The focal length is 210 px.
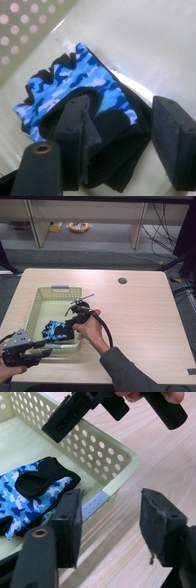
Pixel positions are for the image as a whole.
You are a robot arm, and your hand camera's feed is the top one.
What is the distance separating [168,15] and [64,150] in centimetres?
18.7

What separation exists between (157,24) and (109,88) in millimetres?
89

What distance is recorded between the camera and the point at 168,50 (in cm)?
19.7

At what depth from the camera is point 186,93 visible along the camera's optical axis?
17.9 centimetres

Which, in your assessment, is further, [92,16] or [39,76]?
[92,16]

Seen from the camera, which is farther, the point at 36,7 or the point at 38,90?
the point at 36,7

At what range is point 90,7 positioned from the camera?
243 millimetres

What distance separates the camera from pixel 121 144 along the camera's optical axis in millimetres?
150

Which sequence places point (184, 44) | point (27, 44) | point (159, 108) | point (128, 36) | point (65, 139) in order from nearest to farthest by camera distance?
point (65, 139) < point (159, 108) < point (184, 44) < point (128, 36) < point (27, 44)

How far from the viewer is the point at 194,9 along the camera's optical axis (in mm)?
203

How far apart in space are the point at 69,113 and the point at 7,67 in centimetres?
17.6

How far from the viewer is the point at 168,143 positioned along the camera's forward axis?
8.3 cm

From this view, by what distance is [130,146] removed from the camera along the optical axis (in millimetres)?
152

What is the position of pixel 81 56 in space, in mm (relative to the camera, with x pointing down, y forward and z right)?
(-38, 196, -15)

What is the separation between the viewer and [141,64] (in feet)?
0.658

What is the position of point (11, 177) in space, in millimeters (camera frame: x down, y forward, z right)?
(24, 65, -26)

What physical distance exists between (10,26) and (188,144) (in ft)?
0.659
